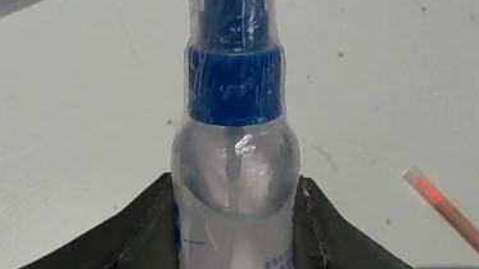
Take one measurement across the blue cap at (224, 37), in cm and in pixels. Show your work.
Actual size ≈ 1.7 cm
Edges: (197, 37), (271, 37)
Apparent size = 271 − 197 = 74 px
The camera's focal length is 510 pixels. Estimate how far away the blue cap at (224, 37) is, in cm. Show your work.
Distance = focal length × actual size ÷ apparent size = 510 × 1.7 ÷ 74 = 11.7 cm
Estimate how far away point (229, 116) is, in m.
0.12
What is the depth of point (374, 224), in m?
0.42
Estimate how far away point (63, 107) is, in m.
0.40
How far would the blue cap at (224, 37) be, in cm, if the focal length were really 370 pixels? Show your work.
Distance = focal length × actual size ÷ apparent size = 370 × 1.7 ÷ 74 = 8.5 cm
